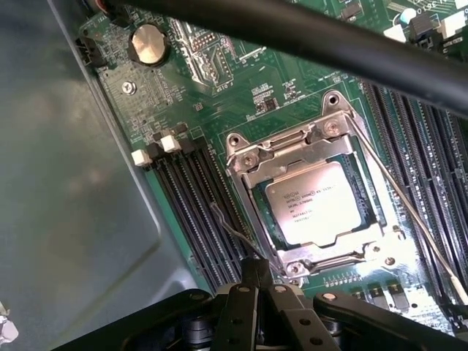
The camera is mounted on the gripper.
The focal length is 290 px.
- If the image were mirrored left-to-right, which side would the round coin battery seen at (148, 43) be on relative to the cpu, right or left?
- Right
- In standard image coordinates, where y grows downward, which of the round coin battery seen at (148, 43) or the cpu has the larger y value?
- The cpu
- If a robot that mixes up left and right were told to grab the one on the right in this view, which of the cpu or the round coin battery seen at (148, 43) would it grab?
- The round coin battery
- Which has less clearance from the photo's bottom edge, the round coin battery seen at (148, 43) or the cpu?
- The cpu
